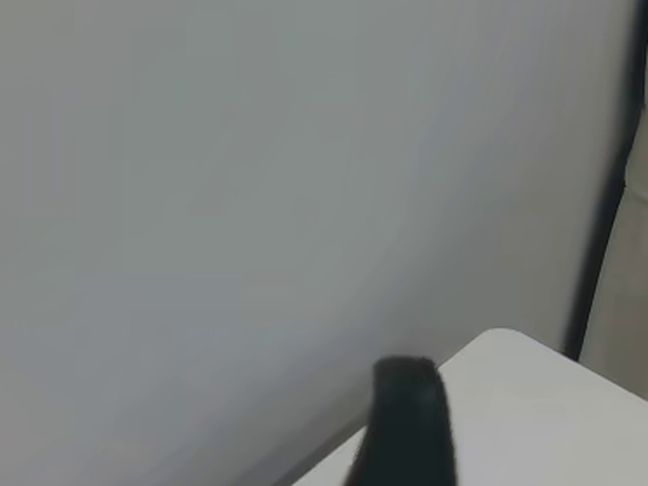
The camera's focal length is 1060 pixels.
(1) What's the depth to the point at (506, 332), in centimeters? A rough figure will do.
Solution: 104 centimeters.
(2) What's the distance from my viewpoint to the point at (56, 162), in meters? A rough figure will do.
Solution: 0.60 meters.
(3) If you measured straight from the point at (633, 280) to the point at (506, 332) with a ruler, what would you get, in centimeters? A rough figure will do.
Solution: 49 centimeters.
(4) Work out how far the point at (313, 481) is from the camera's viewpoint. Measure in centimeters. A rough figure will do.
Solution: 88 centimeters.
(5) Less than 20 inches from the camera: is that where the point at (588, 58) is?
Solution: Nope.
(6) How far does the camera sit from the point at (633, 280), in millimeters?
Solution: 1460 millimeters.
